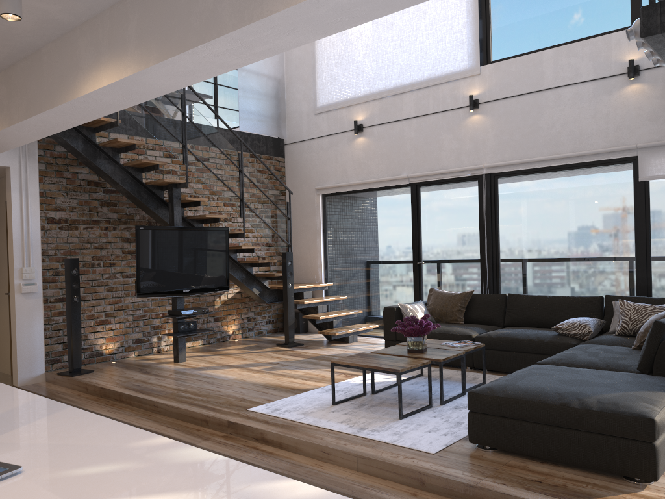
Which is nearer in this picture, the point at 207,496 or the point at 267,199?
the point at 207,496

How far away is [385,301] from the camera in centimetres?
779

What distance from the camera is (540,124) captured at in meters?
6.28

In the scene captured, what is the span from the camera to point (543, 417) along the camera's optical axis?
3092 millimetres

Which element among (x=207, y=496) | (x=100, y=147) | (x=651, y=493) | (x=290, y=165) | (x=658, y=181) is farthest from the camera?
(x=290, y=165)

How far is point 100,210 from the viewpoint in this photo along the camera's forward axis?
260 inches

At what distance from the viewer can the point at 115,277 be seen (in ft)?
22.1

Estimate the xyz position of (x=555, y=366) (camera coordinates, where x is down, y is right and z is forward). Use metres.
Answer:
(0.73, 1.51, 3.90)

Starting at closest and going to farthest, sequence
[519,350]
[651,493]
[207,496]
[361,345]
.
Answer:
[207,496]
[651,493]
[519,350]
[361,345]

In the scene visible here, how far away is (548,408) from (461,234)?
4.13 meters

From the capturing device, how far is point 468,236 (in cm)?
698

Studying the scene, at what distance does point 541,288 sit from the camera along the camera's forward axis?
6.41 m

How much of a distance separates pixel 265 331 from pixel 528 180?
168 inches

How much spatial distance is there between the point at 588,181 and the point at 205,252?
423 cm

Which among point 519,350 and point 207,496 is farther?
point 519,350

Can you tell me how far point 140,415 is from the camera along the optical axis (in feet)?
15.4

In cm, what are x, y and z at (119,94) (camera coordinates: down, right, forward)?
(-104, -135, 364)

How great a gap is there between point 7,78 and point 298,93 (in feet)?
15.7

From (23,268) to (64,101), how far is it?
2.82 metres

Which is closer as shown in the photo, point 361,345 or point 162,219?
point 162,219

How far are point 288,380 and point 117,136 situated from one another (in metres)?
3.63

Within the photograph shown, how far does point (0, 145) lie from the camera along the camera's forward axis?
16.8 ft

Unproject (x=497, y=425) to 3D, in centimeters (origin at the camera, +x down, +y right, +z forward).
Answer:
(95, 94, 328)
